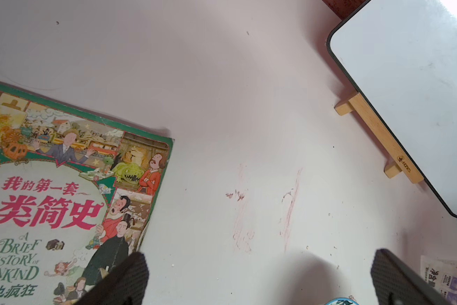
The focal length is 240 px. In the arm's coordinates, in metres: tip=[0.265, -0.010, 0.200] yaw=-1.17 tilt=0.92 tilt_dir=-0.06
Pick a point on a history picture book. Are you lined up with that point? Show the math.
History picture book: at (36, 210)
Where the gripper would land if lowered vertically: (169, 230)
Offset right in the picture ≈ -0.112 m
Offset up in the picture ≈ 0.019 m
Picture right, in the arm's axes = (cos(yaw), sin(yaw)) = (cos(-1.17), sin(-1.17)) = (0.390, -0.921)
Picture up, in the arm's axes = (-sin(yaw), cos(yaw)) = (0.921, 0.390)
Move = offset right · picture right + offset up · picture up = -0.112 · (0.390, -0.921) + 0.019 · (0.921, 0.390) = (-0.026, 0.111) m
Goal = tip + move = (0.265, -0.010) + (-0.026, 0.111) = (0.239, 0.101) m
Distance to move = √((-0.026)² + 0.111²) = 0.114 m
Lined up (within 0.02 m)? 0.114 ≥ 0.02, so no
